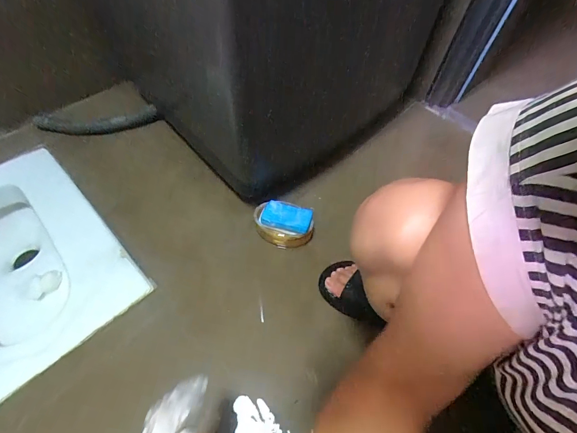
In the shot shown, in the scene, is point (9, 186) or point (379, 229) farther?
point (9, 186)

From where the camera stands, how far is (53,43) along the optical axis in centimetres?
73.4

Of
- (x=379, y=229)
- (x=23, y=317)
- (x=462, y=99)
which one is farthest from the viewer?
(x=462, y=99)

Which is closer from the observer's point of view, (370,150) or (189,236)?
(189,236)

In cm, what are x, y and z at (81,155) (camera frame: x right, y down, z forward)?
(-54.5, -16.1, 85.2)

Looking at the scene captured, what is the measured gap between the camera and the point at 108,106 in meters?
0.856

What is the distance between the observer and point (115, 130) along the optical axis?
887 millimetres

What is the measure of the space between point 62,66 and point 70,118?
0.435 feet

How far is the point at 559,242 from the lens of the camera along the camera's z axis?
165 mm

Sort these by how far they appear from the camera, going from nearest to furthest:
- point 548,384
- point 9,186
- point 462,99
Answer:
point 548,384, point 9,186, point 462,99

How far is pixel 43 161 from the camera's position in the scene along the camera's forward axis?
79.8cm

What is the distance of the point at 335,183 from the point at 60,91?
2.563 feet

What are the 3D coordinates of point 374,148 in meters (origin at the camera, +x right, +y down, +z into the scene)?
(0.251, -0.198, 0.944)

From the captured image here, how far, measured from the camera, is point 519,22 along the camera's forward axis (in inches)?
31.59

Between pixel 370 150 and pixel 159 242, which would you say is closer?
pixel 159 242

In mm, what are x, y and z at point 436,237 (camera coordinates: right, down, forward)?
(114, 17, 249)

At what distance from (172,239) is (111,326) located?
202 millimetres

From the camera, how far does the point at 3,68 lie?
759 millimetres

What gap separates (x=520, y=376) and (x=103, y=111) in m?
0.989

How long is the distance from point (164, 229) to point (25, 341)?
0.342 m

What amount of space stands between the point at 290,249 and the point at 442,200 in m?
0.487

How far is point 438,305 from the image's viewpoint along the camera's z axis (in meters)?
0.241

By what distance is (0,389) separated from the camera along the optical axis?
0.573 meters
